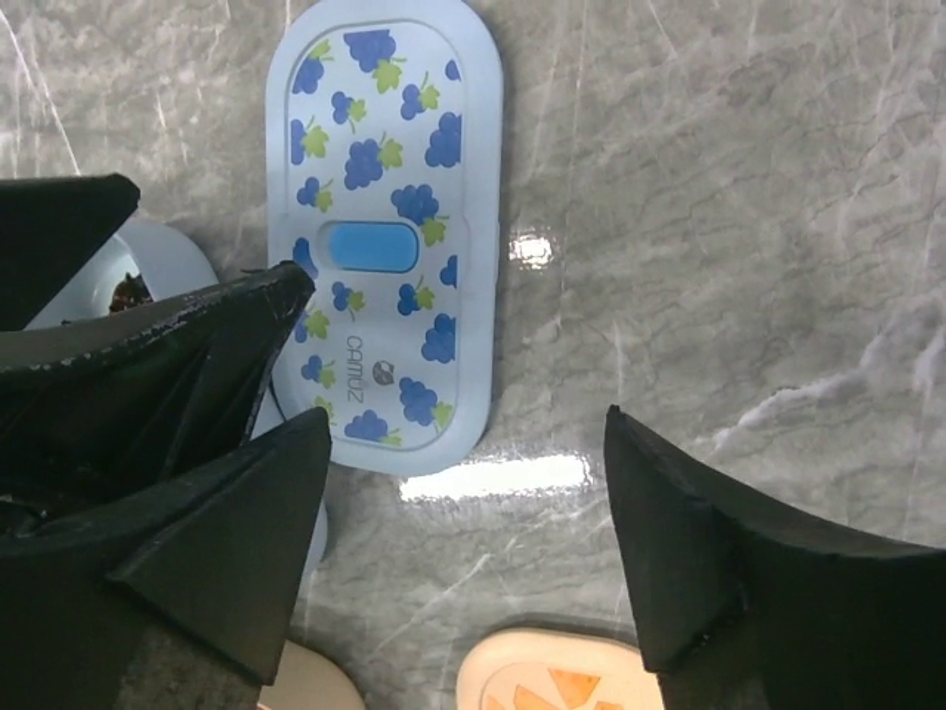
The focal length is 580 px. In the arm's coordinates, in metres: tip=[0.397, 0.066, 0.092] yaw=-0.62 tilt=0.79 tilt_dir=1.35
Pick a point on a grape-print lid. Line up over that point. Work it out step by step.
Grape-print lid: at (386, 89)
Going straight down, the gripper lands at: (550, 368)
Error right in the picture ≈ -0.062 m
Error up in the picture ≈ 0.104 m
Picture right, in the arm's axes = (cos(yaw), sin(yaw)) = (cos(-0.62), sin(-0.62)) = (0.814, -0.581)
Picture up, in the arm's axes = (-sin(yaw), cos(yaw)) = (0.581, 0.814)
Move = error right * picture right + error up * picture up = -0.062 * (0.814, -0.581) + 0.104 * (0.581, 0.814) = (0.010, 0.121) m
Target = tip + move = (0.397, 0.066) + (0.010, 0.121) = (0.407, 0.187) m
Length of the move = sqrt(0.010^2 + 0.121^2) = 0.121 m
Lined up before moving (within 0.02 m)? 0.121 >= 0.02, so no
